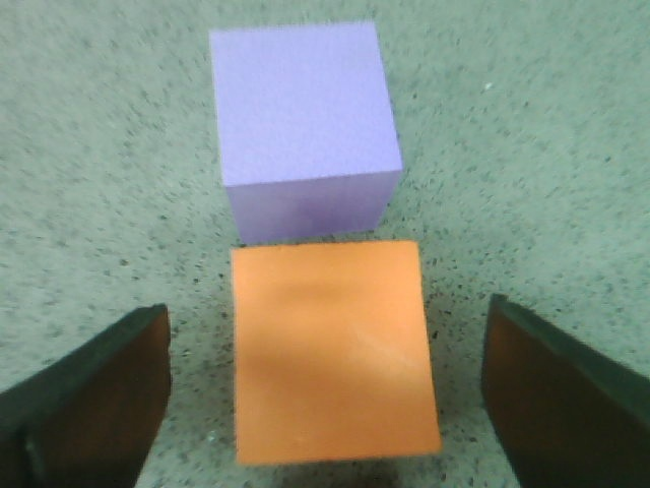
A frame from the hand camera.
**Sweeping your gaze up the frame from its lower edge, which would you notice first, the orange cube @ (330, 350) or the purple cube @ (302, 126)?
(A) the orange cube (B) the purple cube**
(A) the orange cube

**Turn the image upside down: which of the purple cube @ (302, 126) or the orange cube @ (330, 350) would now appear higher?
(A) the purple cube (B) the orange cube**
(B) the orange cube

